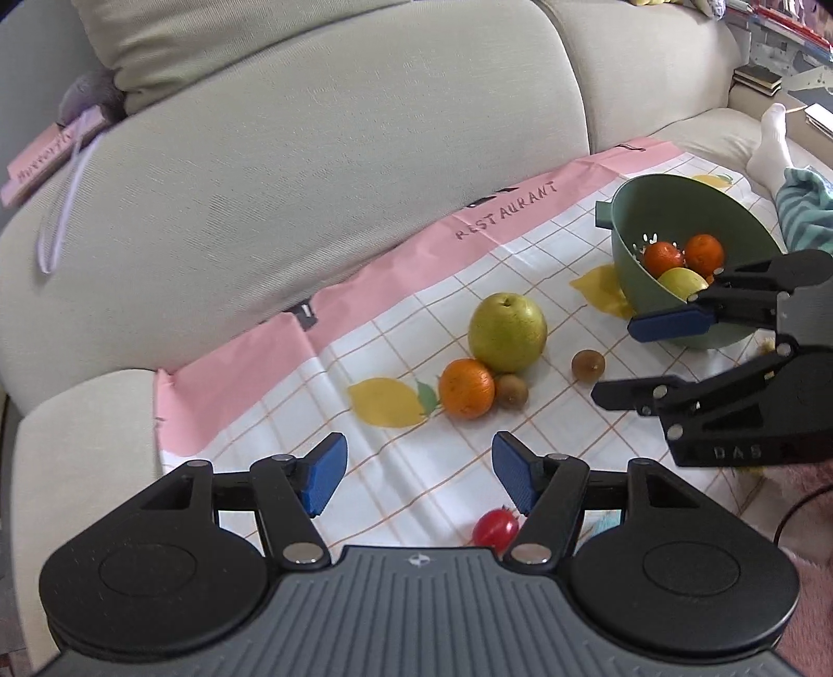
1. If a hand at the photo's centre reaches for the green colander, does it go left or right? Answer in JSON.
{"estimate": "right"}
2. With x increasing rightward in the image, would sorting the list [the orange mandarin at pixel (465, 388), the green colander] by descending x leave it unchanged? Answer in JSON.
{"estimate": "no"}
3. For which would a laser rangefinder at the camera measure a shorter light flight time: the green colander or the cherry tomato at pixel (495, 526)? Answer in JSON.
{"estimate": "the cherry tomato"}
